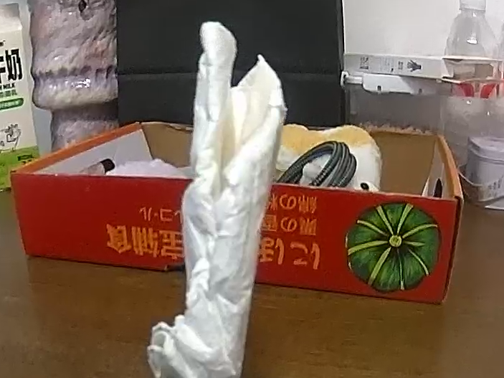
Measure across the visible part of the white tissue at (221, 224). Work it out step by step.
Actual span ≈ 1.5 cm
Edge pixels: (182, 218), (259, 231)
Span in pixels = √((259 − 182)² + (231 − 218)²) = 78 px
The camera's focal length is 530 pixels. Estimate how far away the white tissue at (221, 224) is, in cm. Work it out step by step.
Depth = focal length × actual span / span in pixels = 530 × 1.5 / 78 = 10.2 cm
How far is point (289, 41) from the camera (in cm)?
50.1
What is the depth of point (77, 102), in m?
0.588
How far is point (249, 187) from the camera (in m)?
0.097
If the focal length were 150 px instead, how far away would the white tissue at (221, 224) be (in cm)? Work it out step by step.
Depth = focal length × actual span / span in pixels = 150 × 1.5 / 78 = 2.9 cm
